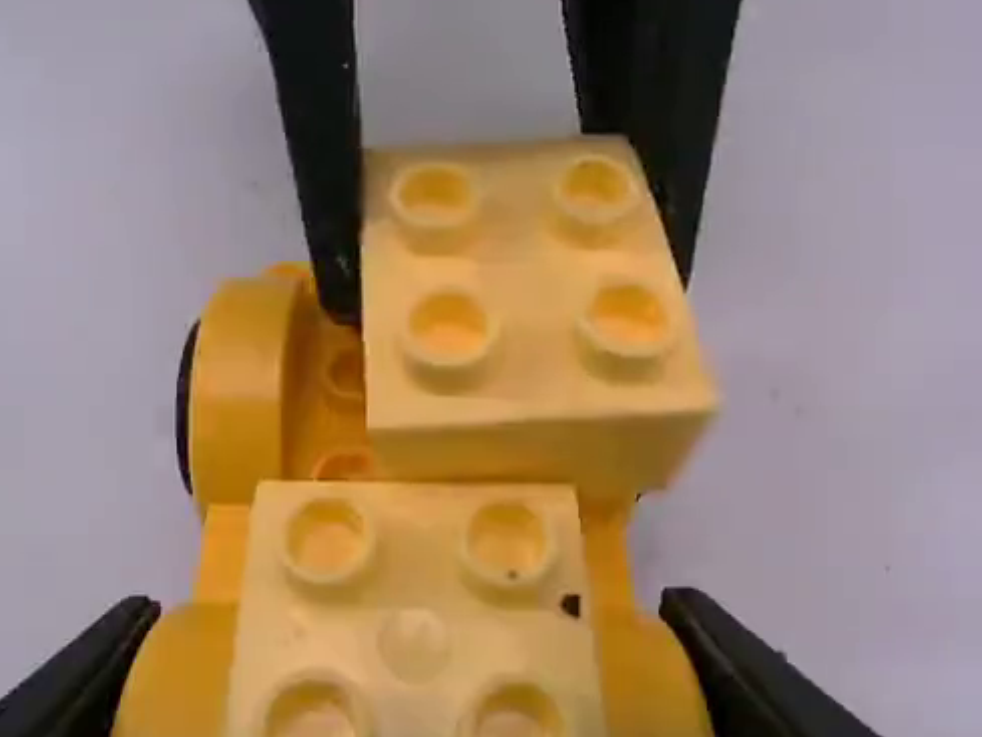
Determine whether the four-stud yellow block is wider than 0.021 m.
Yep.

